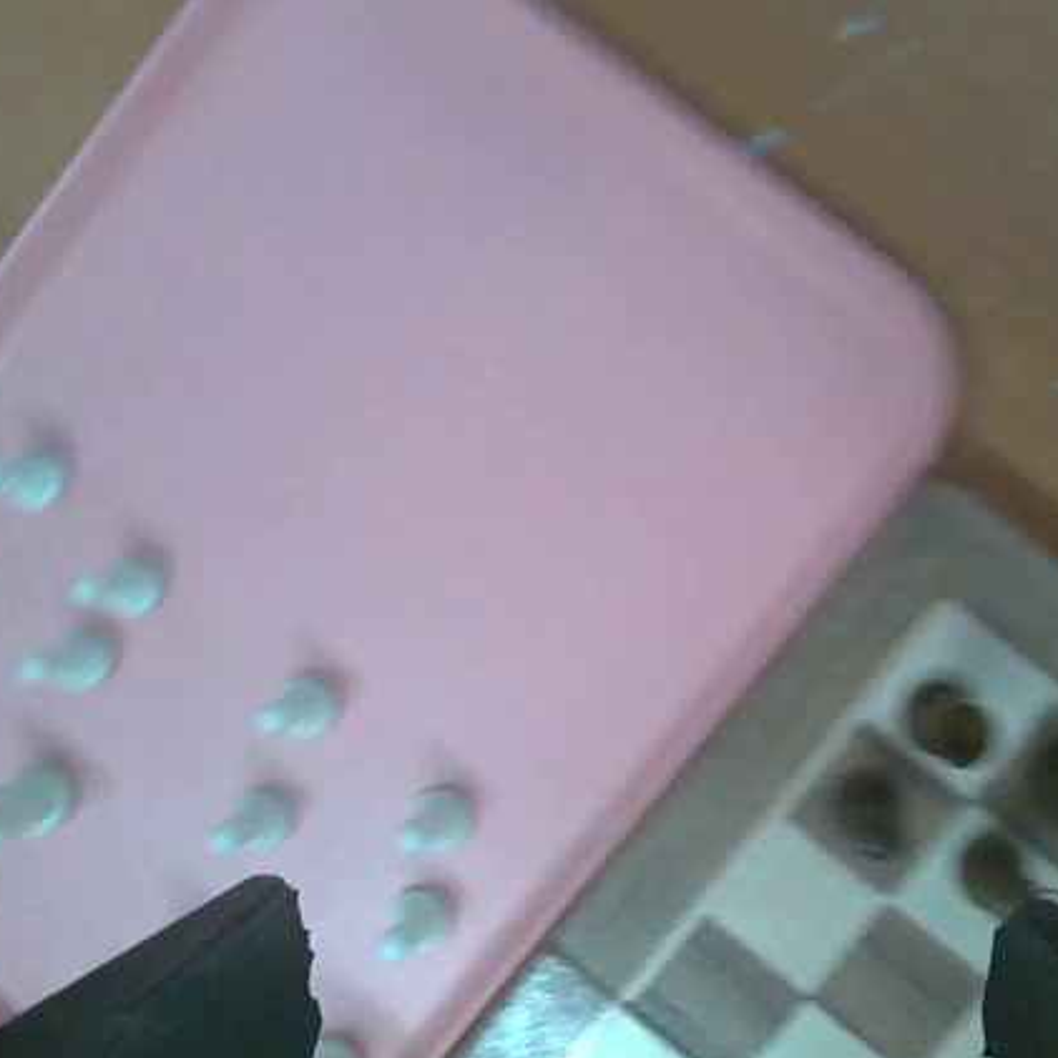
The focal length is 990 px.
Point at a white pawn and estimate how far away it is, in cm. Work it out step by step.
Location: (79, 662)
Edges: (43, 682), (115, 642)
Size in the image = √((115 - 43)² + (682 - 642)²) = 82 px
Actual size ≈ 2.3 cm
Distance from the camera = focal length × actual size / size in the image = 990 × 2.3 / 82 = 27.8 cm
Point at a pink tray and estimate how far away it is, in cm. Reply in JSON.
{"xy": [503, 410], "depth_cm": 25.7}
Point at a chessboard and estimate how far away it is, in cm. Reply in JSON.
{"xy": [787, 1056], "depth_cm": 23.0}
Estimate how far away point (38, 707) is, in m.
0.269
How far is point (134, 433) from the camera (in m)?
0.265
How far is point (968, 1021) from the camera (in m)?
0.226
